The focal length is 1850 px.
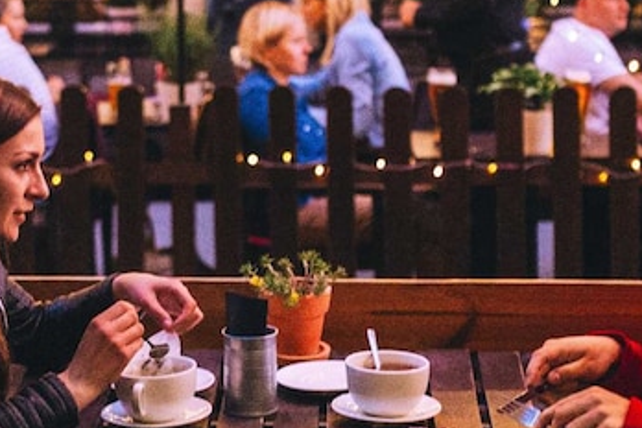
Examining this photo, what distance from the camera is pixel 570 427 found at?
7.38 ft

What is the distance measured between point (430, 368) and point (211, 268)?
12.0 ft

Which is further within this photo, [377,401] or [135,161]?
[135,161]

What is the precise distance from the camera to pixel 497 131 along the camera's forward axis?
5.75m

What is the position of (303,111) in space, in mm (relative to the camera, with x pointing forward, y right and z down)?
(6018, -57, -330)

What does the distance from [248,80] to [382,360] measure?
3.45 metres

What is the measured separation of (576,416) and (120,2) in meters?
9.64

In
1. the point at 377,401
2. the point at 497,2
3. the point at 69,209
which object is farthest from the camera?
the point at 497,2

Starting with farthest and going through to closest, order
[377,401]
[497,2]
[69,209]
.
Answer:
[497,2], [69,209], [377,401]

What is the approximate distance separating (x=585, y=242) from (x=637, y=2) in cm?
514

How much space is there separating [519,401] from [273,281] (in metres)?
0.42

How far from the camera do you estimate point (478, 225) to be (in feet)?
19.6

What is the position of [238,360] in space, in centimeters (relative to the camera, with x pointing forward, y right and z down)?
(256, -11, 20)

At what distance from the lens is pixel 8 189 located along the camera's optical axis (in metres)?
2.56

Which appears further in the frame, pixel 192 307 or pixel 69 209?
pixel 69 209

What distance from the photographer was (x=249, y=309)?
258 cm

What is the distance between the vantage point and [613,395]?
7.49 feet

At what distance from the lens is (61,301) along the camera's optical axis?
290 centimetres

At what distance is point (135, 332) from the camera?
2.43 metres

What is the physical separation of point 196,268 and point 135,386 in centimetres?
350

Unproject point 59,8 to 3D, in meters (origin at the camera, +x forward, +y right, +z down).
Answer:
(11.55, -1.62, -1.28)

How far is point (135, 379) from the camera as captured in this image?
252cm

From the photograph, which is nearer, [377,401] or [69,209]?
[377,401]
